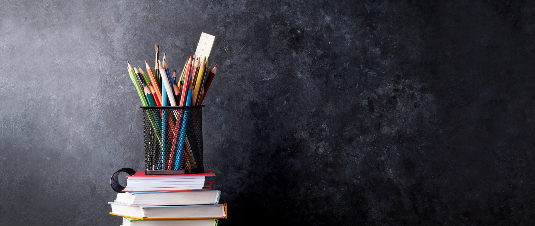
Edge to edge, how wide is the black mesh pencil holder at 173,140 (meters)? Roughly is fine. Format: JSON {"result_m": 0.09}
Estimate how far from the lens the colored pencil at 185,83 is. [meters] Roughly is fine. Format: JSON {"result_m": 0.63}
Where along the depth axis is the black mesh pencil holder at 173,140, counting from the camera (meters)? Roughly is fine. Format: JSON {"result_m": 0.63}
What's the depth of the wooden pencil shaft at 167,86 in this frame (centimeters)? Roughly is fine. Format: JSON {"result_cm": 62}
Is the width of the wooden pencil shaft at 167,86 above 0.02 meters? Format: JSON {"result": false}
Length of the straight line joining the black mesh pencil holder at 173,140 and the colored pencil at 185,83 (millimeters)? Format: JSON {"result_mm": 91}
